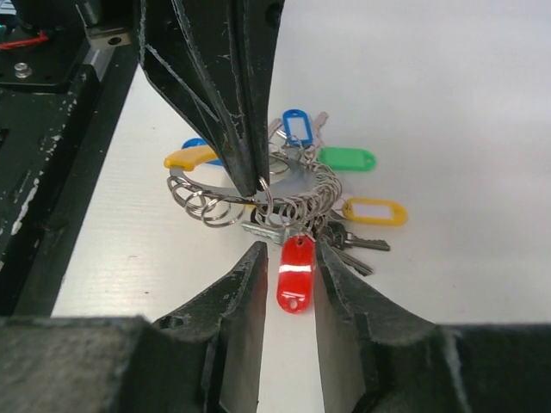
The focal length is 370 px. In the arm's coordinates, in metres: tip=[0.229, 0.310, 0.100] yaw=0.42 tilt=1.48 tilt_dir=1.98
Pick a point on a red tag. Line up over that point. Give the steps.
Red tag: pixel (297, 253)
Where the gripper would land: (283, 322)
Gap right in the picture ≈ 0.006 m
Gap up in the picture ≈ 0.027 m
Picture right, in the arm's axes = (cos(yaw), sin(yaw)) = (cos(0.42), sin(0.42)) = (0.913, 0.408)
Picture up, in the arm's axes = (-sin(yaw), cos(yaw)) = (-0.408, 0.913)
Move = gap right × picture right + gap up × picture up = 0.006 × (0.913, 0.408) + 0.027 × (-0.408, 0.913) = (-0.006, 0.027) m
New position = tip + move = (0.229, 0.310) + (-0.006, 0.027) = (0.223, 0.337) m
Distance to move = √((-0.006)² + 0.027²) = 0.028 m
Lined up already (within 0.02 m)? 0.028 ≥ 0.02, so no
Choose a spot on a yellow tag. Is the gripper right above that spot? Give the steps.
Yellow tag: pixel (368, 211)
Where the gripper would land: (283, 322)
Gap right in the picture ≈ 0.063 m
Gap up in the picture ≈ 0.084 m
Picture right, in the arm's axes = (cos(yaw), sin(yaw)) = (cos(0.42), sin(0.42)) = (0.913, 0.408)
Picture up, in the arm's axes = (-sin(yaw), cos(yaw)) = (-0.408, 0.913)
Move = gap right × picture right + gap up × picture up = 0.063 × (0.913, 0.408) + 0.084 × (-0.408, 0.913) = (0.023, 0.102) m
New position = tip + move = (0.229, 0.310) + (0.023, 0.102) = (0.252, 0.412) m
Distance to move = √(0.023² + 0.102²) = 0.105 m
Lined up (within 0.02 m)? 0.105 ≥ 0.02, so no
